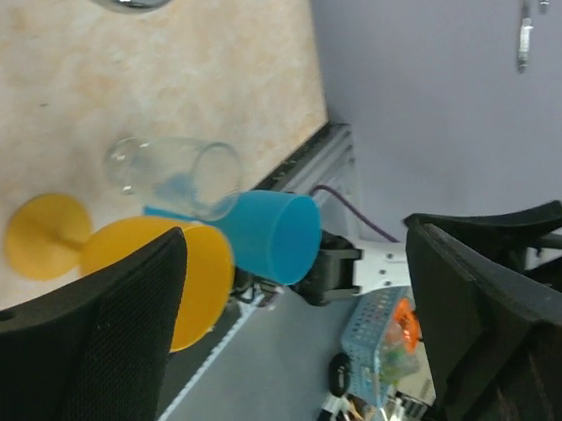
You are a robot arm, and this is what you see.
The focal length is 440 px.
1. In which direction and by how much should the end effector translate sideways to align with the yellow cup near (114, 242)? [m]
left: 0.122
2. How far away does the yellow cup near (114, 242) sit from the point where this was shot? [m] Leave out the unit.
0.282
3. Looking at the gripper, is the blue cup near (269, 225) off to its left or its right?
left
